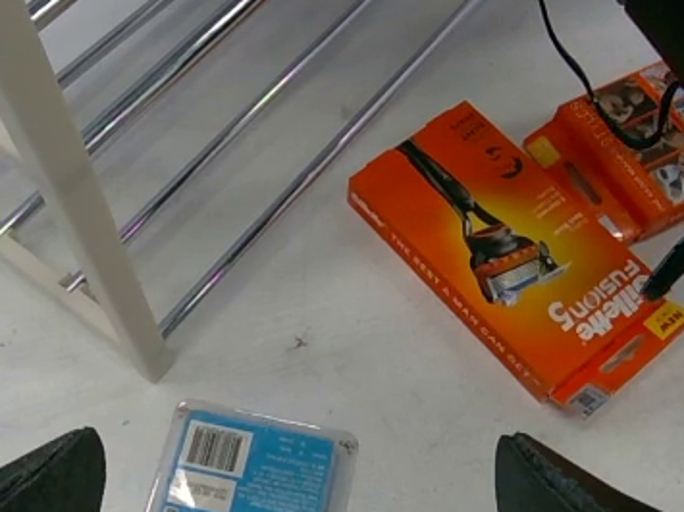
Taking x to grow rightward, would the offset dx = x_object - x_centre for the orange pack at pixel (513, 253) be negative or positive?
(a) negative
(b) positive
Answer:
b
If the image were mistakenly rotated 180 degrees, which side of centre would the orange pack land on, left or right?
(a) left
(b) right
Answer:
a
